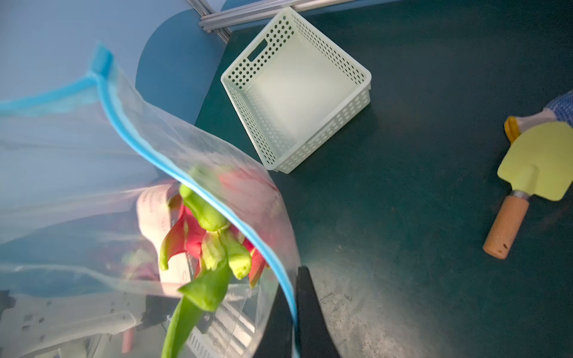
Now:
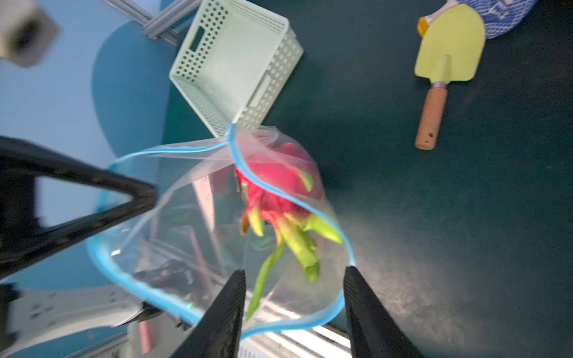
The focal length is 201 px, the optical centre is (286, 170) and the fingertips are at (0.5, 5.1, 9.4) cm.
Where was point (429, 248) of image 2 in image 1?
out of view
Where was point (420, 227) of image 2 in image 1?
[469, 334]
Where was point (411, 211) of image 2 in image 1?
[462, 312]
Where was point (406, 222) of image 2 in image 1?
[455, 322]
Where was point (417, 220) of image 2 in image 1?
[467, 325]
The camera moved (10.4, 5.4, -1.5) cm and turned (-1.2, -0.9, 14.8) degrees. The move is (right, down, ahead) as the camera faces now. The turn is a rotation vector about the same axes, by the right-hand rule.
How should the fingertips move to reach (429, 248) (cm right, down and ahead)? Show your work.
Same point in image 1: out of view, so can't triangulate
Depth by eye: about 27.3 cm
Right of the camera: about 19.5 cm
Down from the camera: about 10.0 cm
Offset = (right, down, depth) - fingertips = (19.5, 10.0, 27.3) - (0.5, 5.1, 9.4) = (19.0, 4.9, 17.9) cm
Would closing now pinch that exact spot? no
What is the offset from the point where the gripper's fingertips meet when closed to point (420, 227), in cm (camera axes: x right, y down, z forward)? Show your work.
Same point in image 1: (469, 334)
Lens distortion: small
Corrected for the turn = (469, 334) rotated by (1.2, 0.9, -14.8) degrees = (508, 277)
Shift in x = 508 - 420 = 88 px
Pixels from centre = 508 - 286 = 222 px
Depth = (focal length * move right - pixels from centre * move ahead) / shift = (201 * 10.4 - 222 * (-1.5)) / 88 = (2090.4 - (-333)) / 88 = 2423.4 / 88 = 27.5 cm
Right of the camera: about 18.3 cm
Down from the camera: about 7.3 cm
Offset = (right, down, depth) - fingertips = (18.3, 7.3, 27.5) - (0.5, 5.1, 9.4) = (17.8, 2.2, 18.1) cm
Would closing now pinch that exact spot? no
